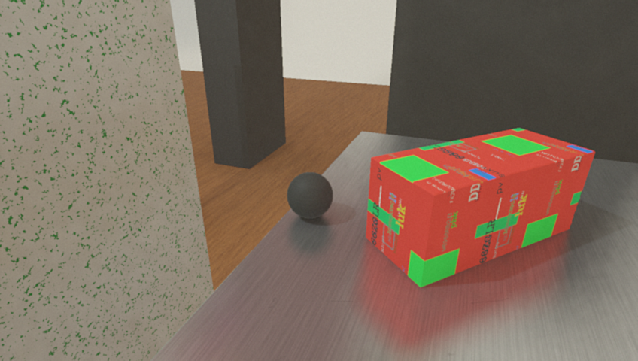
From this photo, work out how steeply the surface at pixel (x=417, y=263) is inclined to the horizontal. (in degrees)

90°

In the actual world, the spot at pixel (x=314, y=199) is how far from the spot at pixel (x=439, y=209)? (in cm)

11.9 centimeters

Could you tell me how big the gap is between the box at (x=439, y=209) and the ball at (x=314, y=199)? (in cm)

4.1 centimeters

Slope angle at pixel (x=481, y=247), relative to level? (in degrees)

90°

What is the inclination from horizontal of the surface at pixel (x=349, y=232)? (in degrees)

0°

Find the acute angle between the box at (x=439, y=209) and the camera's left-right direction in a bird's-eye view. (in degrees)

27°

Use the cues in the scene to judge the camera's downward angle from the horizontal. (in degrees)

25°

